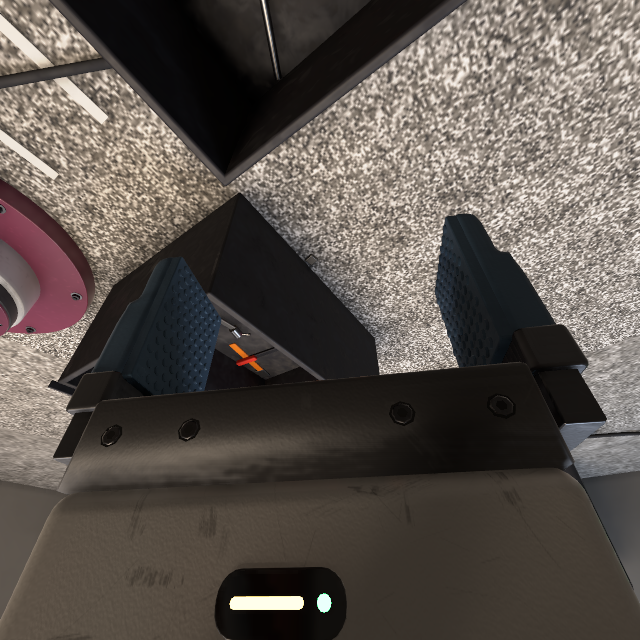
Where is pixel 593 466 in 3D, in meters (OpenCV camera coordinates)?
(1.828, 0.979, 2.171)

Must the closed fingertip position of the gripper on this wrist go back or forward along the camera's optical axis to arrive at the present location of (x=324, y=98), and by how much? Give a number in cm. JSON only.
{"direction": "forward", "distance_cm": 20.1}

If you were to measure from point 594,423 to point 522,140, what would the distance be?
72.7cm

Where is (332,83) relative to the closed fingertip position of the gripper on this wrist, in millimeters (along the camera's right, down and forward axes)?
(15, -228, 207)

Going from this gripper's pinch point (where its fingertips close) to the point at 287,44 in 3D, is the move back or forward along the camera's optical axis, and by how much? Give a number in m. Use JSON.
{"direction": "forward", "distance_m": 0.361}

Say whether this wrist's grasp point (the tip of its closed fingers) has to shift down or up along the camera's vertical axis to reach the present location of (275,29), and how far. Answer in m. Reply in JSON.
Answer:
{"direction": "up", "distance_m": 0.410}

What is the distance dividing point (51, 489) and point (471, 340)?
11.792ft

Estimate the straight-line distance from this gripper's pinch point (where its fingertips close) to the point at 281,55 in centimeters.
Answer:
54.2

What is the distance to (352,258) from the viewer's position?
818mm

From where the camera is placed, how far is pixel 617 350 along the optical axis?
1132 millimetres

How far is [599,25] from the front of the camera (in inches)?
19.04

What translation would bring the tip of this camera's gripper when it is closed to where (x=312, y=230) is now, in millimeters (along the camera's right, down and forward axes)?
(-16, -190, 625)

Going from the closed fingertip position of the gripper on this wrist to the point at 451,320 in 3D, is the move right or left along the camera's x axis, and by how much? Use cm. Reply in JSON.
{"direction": "right", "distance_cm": 4.8}

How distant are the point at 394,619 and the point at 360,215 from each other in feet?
2.425

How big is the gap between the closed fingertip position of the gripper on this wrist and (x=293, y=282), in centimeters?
60.5

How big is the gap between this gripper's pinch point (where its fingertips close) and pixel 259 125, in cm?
39.2

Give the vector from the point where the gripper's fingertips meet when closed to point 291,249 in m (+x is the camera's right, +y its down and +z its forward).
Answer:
(-0.067, -0.152, 0.654)

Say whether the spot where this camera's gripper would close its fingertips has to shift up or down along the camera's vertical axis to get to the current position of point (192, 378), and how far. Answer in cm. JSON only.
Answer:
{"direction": "down", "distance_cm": 3.9}

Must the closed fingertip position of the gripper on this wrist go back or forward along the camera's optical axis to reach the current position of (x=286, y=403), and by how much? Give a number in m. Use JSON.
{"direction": "back", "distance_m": 0.063}

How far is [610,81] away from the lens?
0.537 meters
